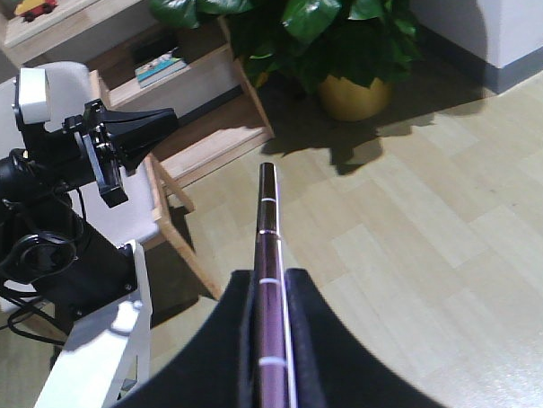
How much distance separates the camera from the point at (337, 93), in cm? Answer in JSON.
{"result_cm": 163.9}
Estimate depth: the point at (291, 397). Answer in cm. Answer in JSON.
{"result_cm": 8.0}
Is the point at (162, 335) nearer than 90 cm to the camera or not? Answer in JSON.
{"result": false}
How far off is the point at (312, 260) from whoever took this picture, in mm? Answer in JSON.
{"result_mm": 1419}
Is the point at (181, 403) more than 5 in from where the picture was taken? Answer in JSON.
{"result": false}
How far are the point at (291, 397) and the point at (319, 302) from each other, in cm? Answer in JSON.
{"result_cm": 2.3}
